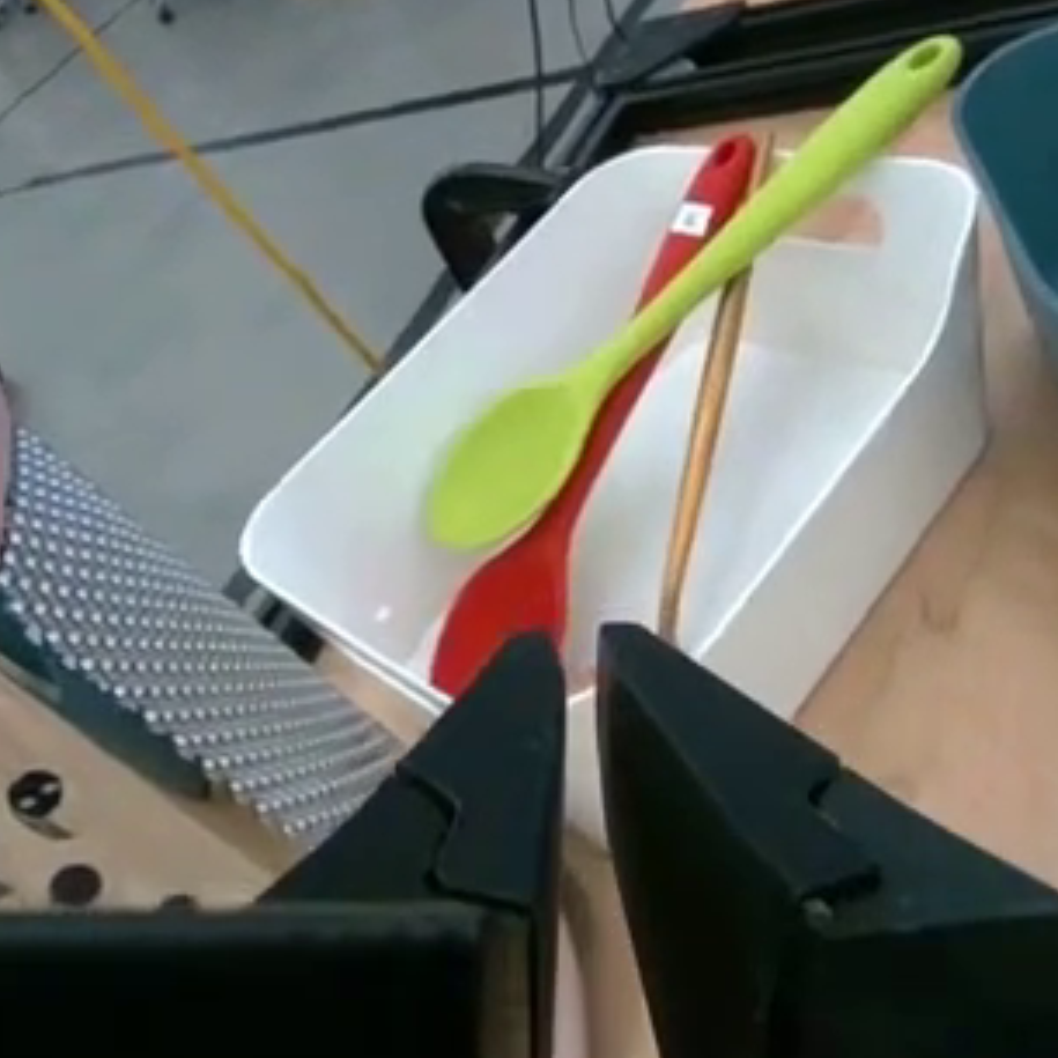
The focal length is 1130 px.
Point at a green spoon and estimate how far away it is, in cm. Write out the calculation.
Location: (511, 456)
Edge pixels: (434, 538), (934, 38)
Apparent size = √((934 - 434)² + (538 - 38)²) = 707 px
Actual size ≈ 20.5 cm
Depth = focal length · actual size / apparent size = 1130 · 20.5 / 707 = 32.8 cm
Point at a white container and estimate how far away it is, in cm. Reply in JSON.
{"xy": [851, 476], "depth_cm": 27.4}
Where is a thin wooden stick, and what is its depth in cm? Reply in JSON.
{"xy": [737, 286], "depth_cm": 32.4}
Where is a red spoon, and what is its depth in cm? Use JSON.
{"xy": [511, 598], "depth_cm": 33.0}
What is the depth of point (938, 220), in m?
0.303
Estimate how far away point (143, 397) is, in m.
2.521
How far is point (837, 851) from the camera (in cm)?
6.3
